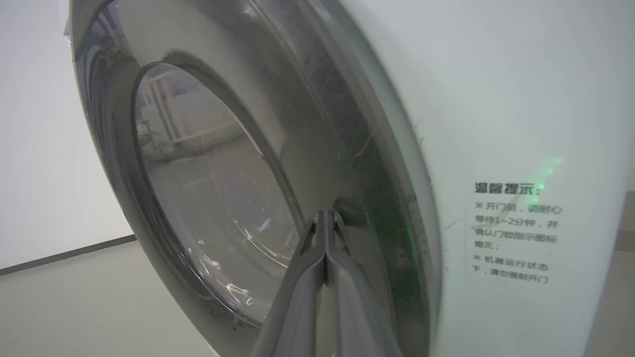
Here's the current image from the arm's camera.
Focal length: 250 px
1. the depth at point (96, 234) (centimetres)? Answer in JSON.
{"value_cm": 102.3}
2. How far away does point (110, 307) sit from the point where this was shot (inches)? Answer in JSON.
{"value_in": 30.3}
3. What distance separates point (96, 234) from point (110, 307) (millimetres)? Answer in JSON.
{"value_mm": 415}
